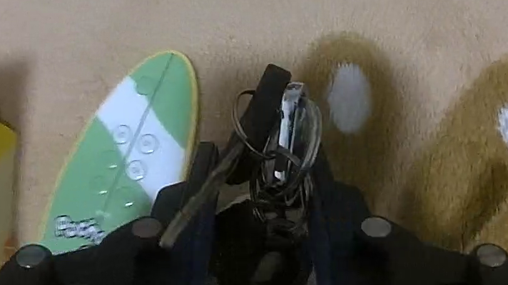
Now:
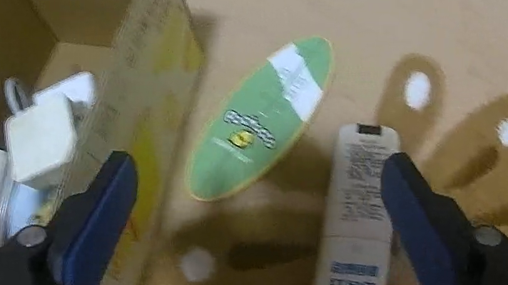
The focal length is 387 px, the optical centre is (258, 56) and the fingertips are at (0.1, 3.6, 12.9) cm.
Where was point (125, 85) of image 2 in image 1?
out of view
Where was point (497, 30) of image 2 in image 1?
out of view
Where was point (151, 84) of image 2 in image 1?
out of view
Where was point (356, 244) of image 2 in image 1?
out of view
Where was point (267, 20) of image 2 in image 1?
[93, 45]
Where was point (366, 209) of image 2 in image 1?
out of view
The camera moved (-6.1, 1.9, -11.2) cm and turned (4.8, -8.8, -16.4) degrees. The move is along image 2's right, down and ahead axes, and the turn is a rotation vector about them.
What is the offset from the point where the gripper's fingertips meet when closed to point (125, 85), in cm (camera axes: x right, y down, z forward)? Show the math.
Same point in image 1: out of view, so can't triangulate
Estimated depth ≈ 16.8 cm
Right of the camera ≈ -6.0 cm
Down from the camera ≈ 1.3 cm
Offset = (right, down, depth) - fingertips = (-6.0, 1.3, 16.8) - (0.1, 3.6, 12.9) = (-6.1, -2.3, 3.9) cm
If I closed now, would that point be between the fingertips? no
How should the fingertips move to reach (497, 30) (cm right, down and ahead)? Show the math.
Same point in image 1: out of view, so can't triangulate
Estimated depth ≈ 28.9 cm
Right of the camera ≈ 20.7 cm
Down from the camera ≈ -2.2 cm
Offset = (right, down, depth) - fingertips = (20.7, -2.2, 28.9) - (0.1, 3.6, 12.9) = (20.6, -5.8, 16.0) cm
If I closed now, would that point be between the fingertips? no
